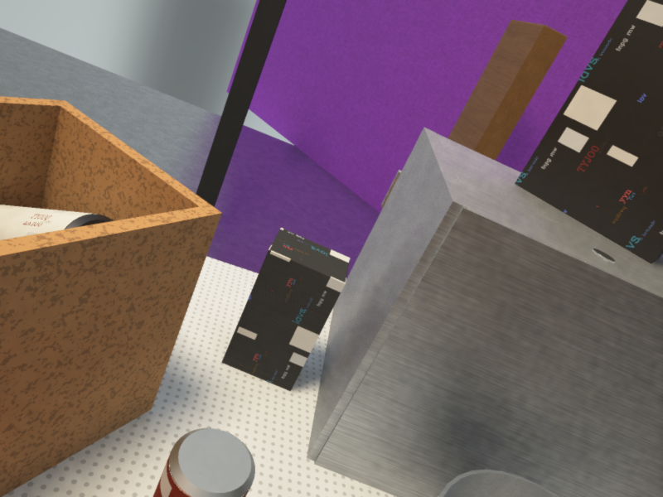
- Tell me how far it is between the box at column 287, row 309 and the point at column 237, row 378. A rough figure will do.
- 10 centimeters
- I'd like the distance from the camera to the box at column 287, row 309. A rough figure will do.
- 54 centimeters
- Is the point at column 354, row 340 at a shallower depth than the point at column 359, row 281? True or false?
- true
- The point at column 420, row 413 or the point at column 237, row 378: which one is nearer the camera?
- the point at column 420, row 413
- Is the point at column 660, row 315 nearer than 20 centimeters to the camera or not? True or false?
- false
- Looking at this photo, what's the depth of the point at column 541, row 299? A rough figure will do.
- 41 centimeters
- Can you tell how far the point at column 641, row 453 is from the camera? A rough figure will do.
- 46 centimeters
